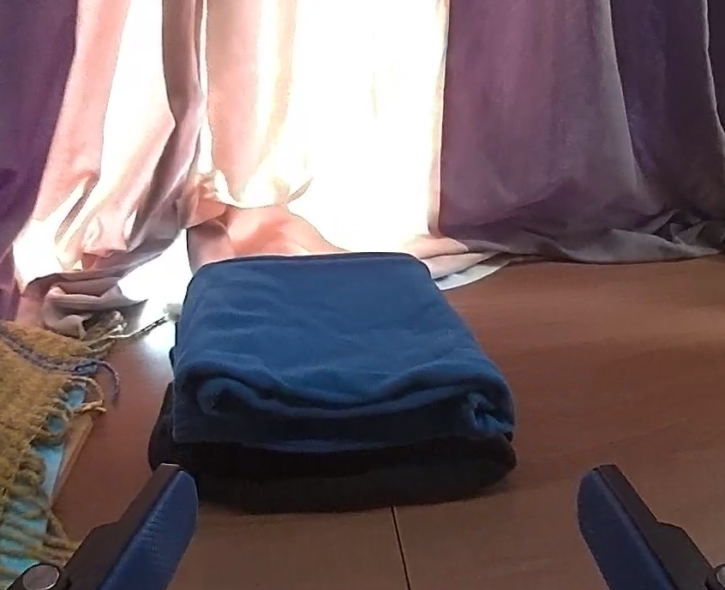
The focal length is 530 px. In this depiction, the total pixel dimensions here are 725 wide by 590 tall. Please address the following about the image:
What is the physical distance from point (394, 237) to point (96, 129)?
1.218ft

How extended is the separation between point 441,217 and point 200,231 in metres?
0.293

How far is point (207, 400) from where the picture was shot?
31.7 cm

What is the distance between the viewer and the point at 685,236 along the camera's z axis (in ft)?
2.341

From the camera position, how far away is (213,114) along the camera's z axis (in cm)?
43.7

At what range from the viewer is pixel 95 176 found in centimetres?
49.4

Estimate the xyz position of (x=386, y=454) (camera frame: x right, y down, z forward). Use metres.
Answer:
(0.017, 0.111, 0.359)

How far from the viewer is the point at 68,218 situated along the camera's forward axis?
0.521 m

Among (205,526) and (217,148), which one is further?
(217,148)

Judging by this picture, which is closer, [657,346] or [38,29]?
[38,29]

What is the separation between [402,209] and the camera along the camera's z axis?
2.104 feet

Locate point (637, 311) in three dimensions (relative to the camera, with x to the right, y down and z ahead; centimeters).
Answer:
(32.9, 1.7, 57.8)

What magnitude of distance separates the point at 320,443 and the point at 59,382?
12.03 inches

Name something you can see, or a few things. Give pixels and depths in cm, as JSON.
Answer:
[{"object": "dark folded garment", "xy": [332, 474], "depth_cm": 35.9}]

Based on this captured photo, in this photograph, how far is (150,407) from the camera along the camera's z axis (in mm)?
482

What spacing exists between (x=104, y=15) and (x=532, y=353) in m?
0.530

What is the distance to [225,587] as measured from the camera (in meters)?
0.314
